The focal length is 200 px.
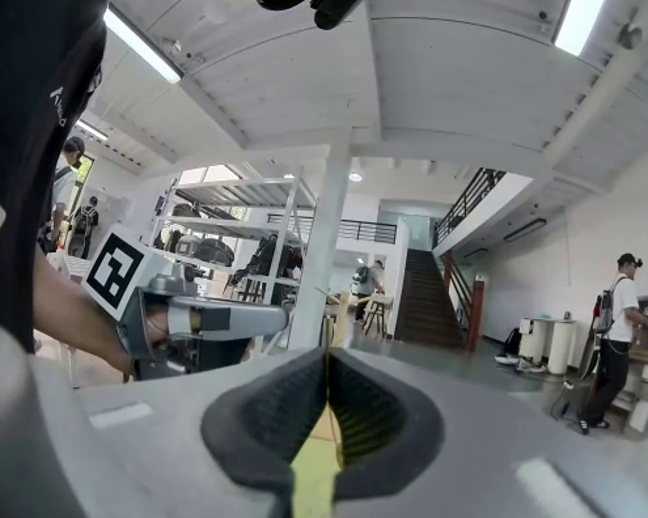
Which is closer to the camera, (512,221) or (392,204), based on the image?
(512,221)

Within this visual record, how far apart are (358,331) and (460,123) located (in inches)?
160.52

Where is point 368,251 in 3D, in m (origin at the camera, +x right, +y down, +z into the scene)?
(1.872, -0.297, 8.172)

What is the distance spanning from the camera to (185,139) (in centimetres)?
291.7

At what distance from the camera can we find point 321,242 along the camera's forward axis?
6.943 ft

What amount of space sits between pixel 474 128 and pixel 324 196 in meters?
1.980

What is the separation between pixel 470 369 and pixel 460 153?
2.920 metres

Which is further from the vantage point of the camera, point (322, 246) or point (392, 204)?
point (392, 204)

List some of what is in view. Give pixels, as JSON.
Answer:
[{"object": "spoon", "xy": [327, 361]}]

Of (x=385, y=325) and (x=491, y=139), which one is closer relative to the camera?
(x=491, y=139)

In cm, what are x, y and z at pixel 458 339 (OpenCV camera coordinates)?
(286.2, 174.7, 357.8)

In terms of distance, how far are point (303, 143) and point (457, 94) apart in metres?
1.949

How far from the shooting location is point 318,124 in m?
2.319

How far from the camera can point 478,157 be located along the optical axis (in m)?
1.827

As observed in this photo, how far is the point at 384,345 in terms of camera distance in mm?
3296

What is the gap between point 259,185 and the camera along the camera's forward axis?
6.429ft

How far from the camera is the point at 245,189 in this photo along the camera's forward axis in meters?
2.108

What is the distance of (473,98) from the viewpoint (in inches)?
52.49
